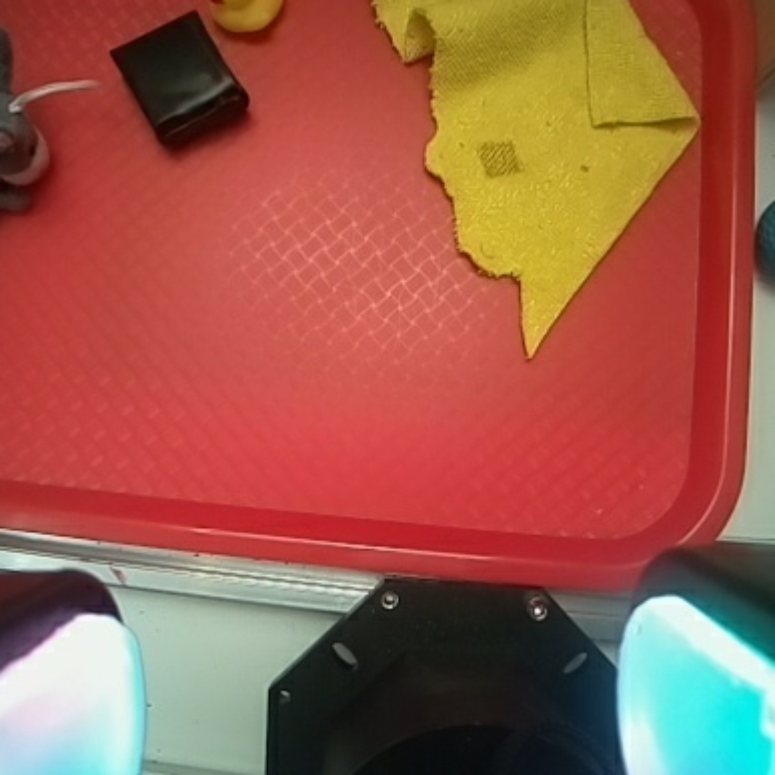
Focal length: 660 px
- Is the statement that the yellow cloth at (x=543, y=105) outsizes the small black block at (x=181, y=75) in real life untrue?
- no
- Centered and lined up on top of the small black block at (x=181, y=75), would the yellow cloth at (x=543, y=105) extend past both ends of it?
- yes
